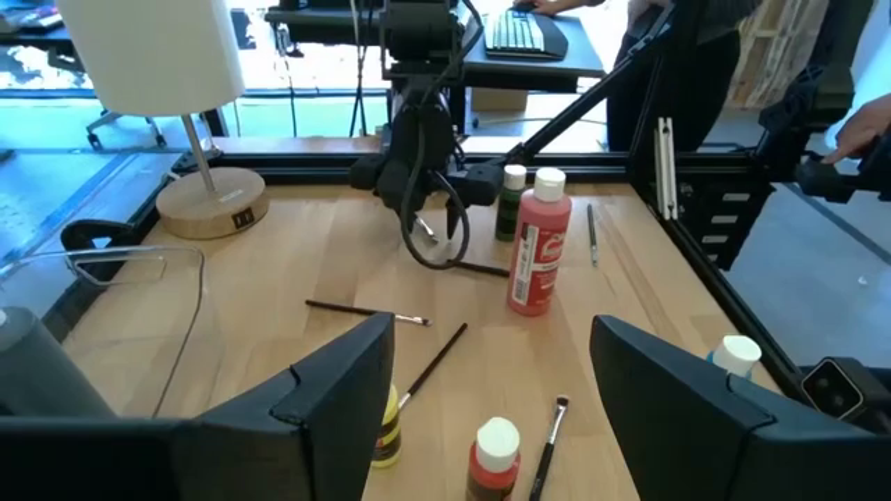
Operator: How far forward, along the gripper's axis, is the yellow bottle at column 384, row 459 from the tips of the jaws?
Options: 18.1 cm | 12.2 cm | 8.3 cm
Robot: 18.1 cm
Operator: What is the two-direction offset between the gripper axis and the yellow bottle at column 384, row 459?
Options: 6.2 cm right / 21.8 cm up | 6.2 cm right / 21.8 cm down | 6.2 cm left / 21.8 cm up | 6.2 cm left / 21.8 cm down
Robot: 6.2 cm left / 21.8 cm down
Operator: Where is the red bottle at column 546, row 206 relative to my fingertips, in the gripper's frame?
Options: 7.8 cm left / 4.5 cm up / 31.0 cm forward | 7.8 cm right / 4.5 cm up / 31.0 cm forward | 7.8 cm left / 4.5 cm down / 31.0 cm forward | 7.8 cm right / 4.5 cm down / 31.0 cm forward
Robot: 7.8 cm right / 4.5 cm down / 31.0 cm forward
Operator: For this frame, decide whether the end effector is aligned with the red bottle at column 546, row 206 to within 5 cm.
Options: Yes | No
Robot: No
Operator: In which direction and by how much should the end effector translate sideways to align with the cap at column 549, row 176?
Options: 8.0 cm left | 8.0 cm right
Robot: 8.0 cm right
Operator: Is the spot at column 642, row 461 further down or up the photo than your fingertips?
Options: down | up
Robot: down
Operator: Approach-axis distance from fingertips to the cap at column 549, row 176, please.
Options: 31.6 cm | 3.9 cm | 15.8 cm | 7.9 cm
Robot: 31.6 cm
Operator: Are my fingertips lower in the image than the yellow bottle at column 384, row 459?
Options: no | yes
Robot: no
